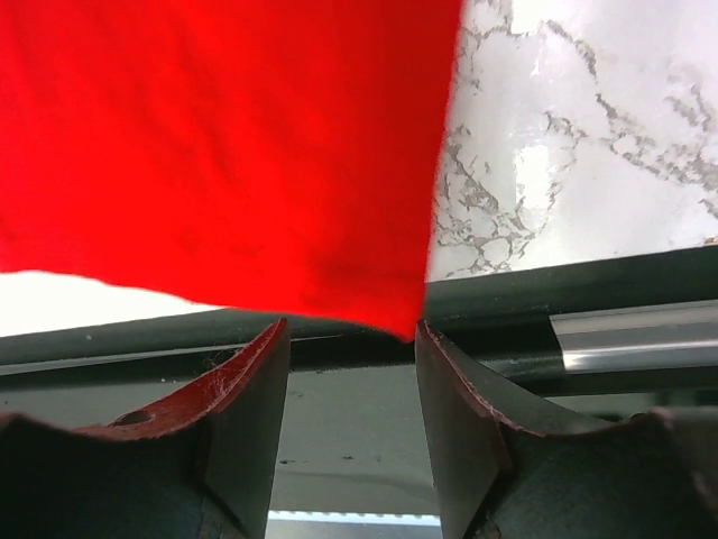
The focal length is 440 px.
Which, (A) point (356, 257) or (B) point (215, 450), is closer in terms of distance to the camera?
(B) point (215, 450)

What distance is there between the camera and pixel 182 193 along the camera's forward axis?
144 millimetres

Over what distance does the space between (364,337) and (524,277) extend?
0.218ft

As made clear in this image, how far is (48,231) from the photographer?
0.535 feet

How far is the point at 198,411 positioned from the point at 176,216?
91mm

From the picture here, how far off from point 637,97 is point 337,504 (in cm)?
24.0

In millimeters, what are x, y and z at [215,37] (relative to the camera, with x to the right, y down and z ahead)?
(-36, -60, 112)

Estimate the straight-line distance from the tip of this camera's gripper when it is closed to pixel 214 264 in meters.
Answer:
0.06

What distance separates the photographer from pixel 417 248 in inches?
5.61

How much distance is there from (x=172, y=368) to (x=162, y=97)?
13.0cm

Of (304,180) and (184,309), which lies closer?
(304,180)

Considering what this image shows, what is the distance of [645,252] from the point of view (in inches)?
5.11

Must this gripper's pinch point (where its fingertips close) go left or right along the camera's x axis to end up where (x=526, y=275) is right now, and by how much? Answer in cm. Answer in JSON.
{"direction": "right", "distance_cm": 5.9}

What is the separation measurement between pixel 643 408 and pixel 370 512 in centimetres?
15.8

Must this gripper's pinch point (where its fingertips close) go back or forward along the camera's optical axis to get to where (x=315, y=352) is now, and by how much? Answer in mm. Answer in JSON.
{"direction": "forward", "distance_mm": 36}

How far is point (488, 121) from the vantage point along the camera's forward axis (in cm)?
11.6

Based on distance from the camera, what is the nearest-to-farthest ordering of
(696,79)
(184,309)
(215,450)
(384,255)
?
1. (215,450)
2. (696,79)
3. (384,255)
4. (184,309)

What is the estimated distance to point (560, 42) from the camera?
0.335 ft

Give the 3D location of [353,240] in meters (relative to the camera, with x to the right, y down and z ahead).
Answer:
(-0.001, -0.010, 0.142)

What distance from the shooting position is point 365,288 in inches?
6.08

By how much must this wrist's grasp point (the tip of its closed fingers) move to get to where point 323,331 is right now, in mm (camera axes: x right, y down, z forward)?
(-12, 4, 31)

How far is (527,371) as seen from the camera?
0.528ft

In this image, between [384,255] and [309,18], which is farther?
[384,255]

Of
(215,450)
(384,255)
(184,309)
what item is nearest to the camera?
(215,450)

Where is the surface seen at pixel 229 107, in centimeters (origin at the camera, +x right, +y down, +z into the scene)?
(-3.6, -4.6, 12.3)

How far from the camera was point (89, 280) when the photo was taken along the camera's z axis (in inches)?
7.01

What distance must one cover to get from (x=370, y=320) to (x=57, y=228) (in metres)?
0.12
